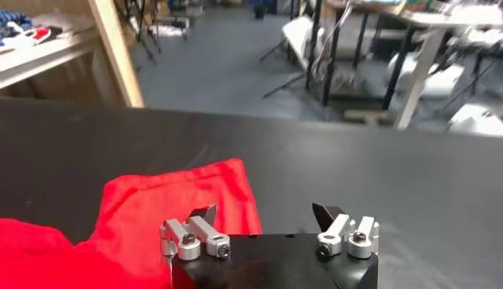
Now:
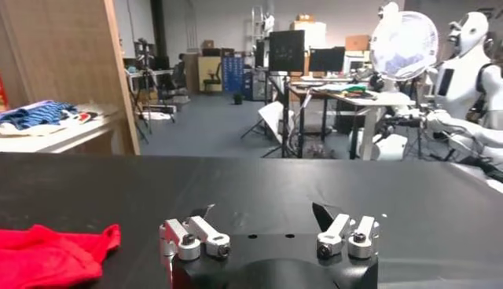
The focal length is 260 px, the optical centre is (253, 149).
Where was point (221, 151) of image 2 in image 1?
[237, 76]
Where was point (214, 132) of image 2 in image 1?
[230, 52]
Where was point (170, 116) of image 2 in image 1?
[181, 32]
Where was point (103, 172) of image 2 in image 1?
[18, 138]
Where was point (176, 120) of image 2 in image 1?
[188, 37]
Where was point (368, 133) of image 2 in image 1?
[425, 62]
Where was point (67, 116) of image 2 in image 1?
[15, 32]
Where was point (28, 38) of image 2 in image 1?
out of view
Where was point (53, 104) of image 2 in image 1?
out of view
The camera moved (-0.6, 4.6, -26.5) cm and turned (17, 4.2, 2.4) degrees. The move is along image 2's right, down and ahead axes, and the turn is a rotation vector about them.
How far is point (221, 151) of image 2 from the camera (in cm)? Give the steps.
Same point in image 1: (237, 76)
Lens distortion: small
With the camera's turn undone = (237, 76) rotated by (-17, -4.2, -2.4) degrees = (217, 156)
Disparity in y = 156 − 151 = 5 px, too small to triangulate
Depth by eye ≈ 300.5 cm
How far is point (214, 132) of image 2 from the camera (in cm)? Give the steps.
Same point in image 1: (230, 52)
Lens distortion: small
With the camera's turn undone = (230, 52) rotated by (-17, -4.2, -2.4) degrees = (210, 134)
Disparity in x = 210 − 214 = -4 px, too small to triangulate
Depth by eye ≈ 369.8 cm
